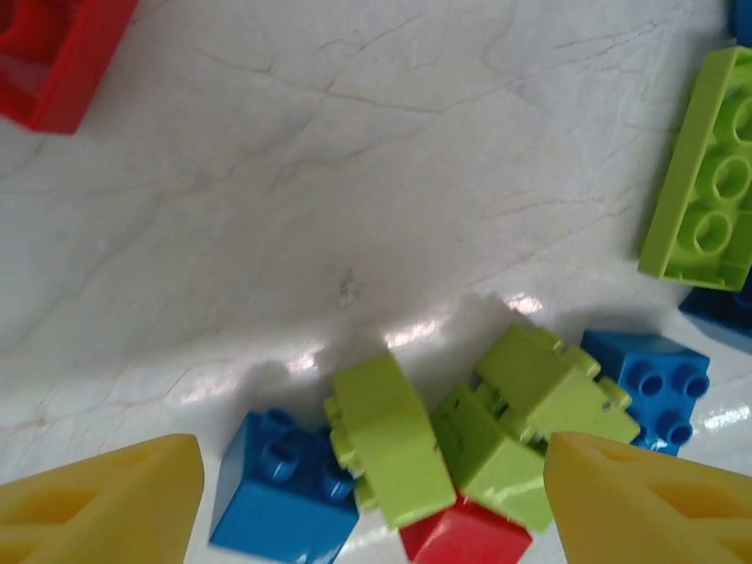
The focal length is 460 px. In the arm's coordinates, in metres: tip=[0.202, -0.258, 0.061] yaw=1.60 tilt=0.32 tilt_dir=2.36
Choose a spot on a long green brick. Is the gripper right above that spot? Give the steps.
Long green brick: pixel (705, 188)
Where the gripper would land: (353, 410)
Offset right in the image ≈ 0.106 m
Offset up in the image ≈ 0.051 m
Image right, in the arm's axes = (cos(yaw), sin(yaw)) = (cos(1.60), sin(1.60)) = (-0.029, 1.000)
Image up, in the arm's axes = (-sin(yaw), cos(yaw)) = (-1.000, -0.029)
Move = offset right * image right + offset up * image up = 0.106 * (-0.029, 1.000) + 0.051 * (-1.000, -0.029) = (-0.054, 0.105) m
Goal = tip + move = (0.202, -0.258) + (-0.054, 0.105) = (0.148, -0.153) m
Distance to move = sqrt((-0.054)^2 + 0.105^2) = 0.118 m
Lined up (within 0.02 m)? 0.118 >= 0.02, so no
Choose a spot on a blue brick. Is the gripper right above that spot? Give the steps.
Blue brick: pixel (282, 488)
Where the gripper would land: (353, 410)
Offset right in the image ≈ -0.018 m
Offset up in the image ≈ -0.016 m
Image right, in the arm's axes = (cos(yaw), sin(yaw)) = (cos(1.60), sin(1.60)) = (-0.029, 1.000)
Image up, in the arm's axes = (-sin(yaw), cos(yaw)) = (-1.000, -0.029)
Move = offset right * image right + offset up * image up = -0.018 * (-0.029, 1.000) + (-0.016) * (-1.000, -0.029) = (0.017, -0.018) m
Goal = tip + move = (0.202, -0.258) + (0.017, -0.018) = (0.219, -0.276) m
Distance to move = sqrt(0.017^2 + (-0.018)^2) = 0.025 m
Lined up (within 0.02 m)? 0.025 >= 0.02, so no
